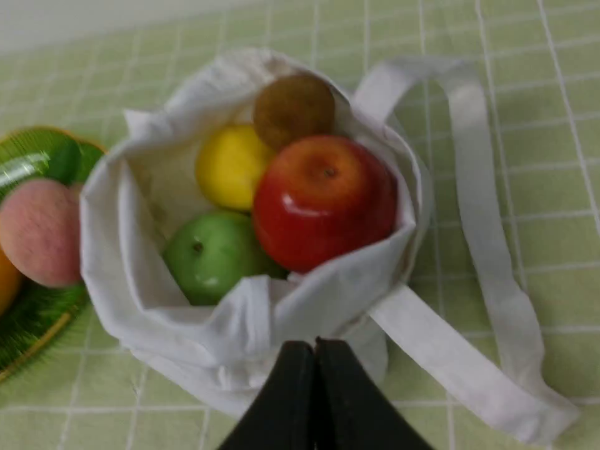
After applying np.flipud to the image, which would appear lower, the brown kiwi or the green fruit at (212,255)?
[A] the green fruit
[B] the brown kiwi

[B] the brown kiwi

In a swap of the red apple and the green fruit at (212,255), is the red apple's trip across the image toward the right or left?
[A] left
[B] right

[A] left

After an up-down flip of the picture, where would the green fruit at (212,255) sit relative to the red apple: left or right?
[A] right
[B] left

[B] left

